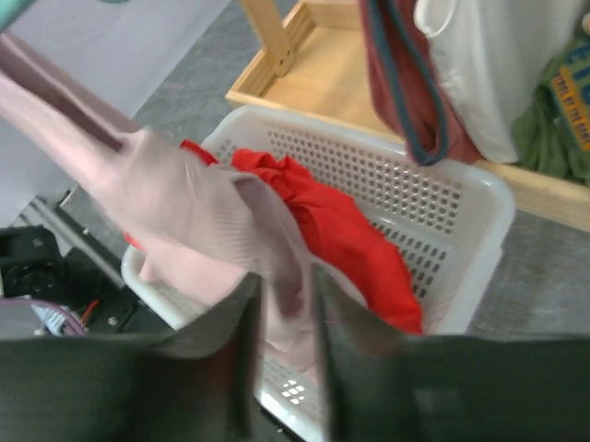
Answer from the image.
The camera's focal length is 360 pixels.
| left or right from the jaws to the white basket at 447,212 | Right. |
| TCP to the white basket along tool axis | 16.1 centimeters. |
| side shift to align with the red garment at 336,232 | Right: 4.9 centimeters. |
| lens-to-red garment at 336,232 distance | 38.5 centimeters. |
